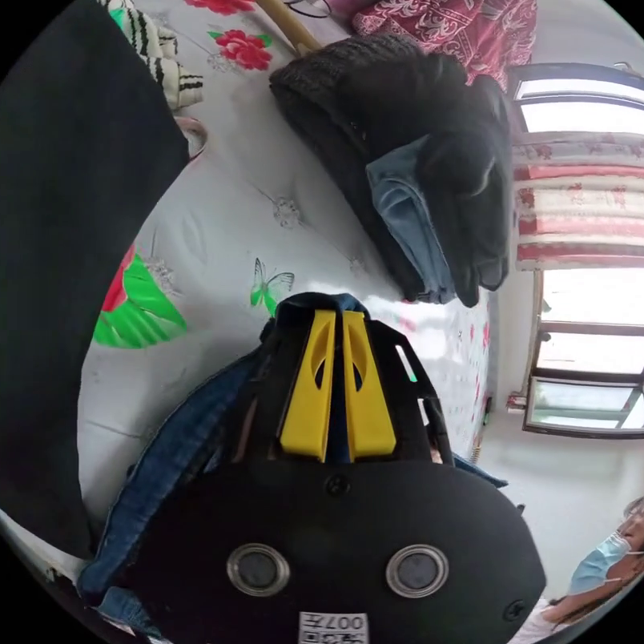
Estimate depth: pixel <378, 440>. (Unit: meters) 0.062
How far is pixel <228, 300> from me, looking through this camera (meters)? 0.163
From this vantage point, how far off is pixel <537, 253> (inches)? 35.5
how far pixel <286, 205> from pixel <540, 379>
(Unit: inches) 96.0
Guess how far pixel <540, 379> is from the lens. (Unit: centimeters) 140.9
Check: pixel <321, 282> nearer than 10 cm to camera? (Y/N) N
